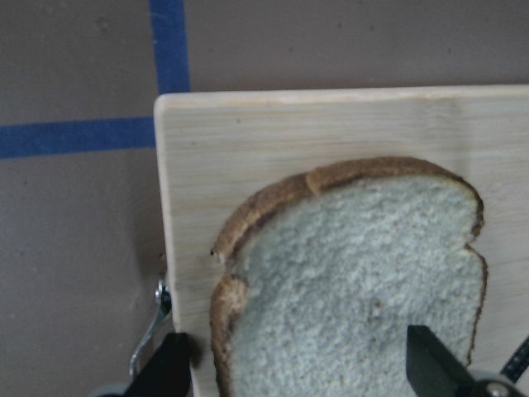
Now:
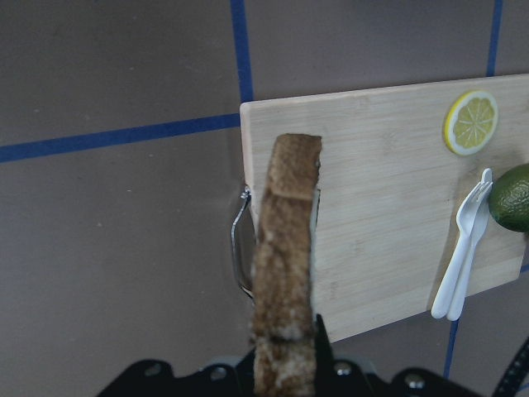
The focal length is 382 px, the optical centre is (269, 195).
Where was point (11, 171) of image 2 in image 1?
out of view
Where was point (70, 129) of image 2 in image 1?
out of view
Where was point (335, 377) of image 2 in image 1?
on the gripper
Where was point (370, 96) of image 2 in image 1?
[464, 101]
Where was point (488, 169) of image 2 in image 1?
out of view
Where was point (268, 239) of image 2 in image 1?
moved
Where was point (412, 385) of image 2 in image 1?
on the gripper
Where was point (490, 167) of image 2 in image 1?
out of view
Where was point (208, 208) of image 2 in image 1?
[86, 314]
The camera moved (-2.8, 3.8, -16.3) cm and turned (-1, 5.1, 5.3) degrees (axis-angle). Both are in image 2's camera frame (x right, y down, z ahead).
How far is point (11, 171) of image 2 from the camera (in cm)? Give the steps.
Match in image 1: out of view, so can't triangulate
Estimated depth ≈ 24.0 cm
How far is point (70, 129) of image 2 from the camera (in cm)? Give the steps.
Match in image 1: out of view, so can't triangulate
Estimated depth ≈ 24.4 cm
